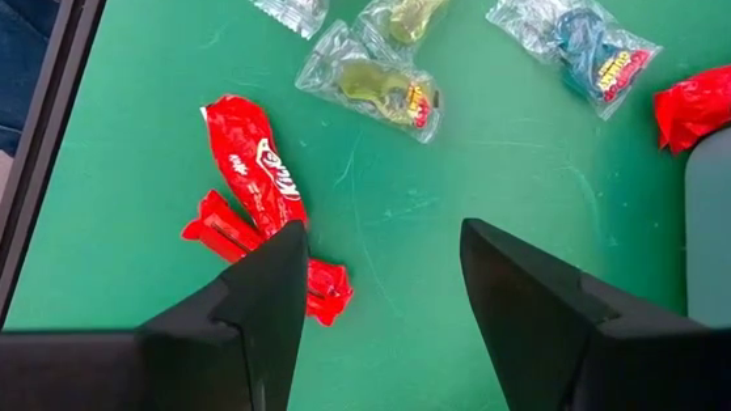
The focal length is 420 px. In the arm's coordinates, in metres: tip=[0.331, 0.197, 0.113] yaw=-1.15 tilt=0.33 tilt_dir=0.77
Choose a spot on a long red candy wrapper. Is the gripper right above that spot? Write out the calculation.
Long red candy wrapper: at (252, 166)
Where the gripper would land: (387, 200)
Error right in the image ≈ -0.063 m
Error up in the image ≈ 0.018 m
Image right, in the arm's axes = (cos(yaw), sin(yaw)) = (cos(-1.15), sin(-1.15)) = (0.408, -0.913)
Image up, in the arm's axes = (-sin(yaw), cos(yaw)) = (0.913, 0.408)
Move = error right * image right + error up * image up = -0.063 * (0.408, -0.913) + 0.018 * (0.913, 0.408) = (-0.009, 0.065) m
Target = tip + move = (0.331, 0.197) + (-0.009, 0.065) = (0.322, 0.262) m
Length of the move = sqrt((-0.009)^2 + 0.065^2) = 0.066 m
Lined up (within 0.02 m)? 0.066 >= 0.02, so no
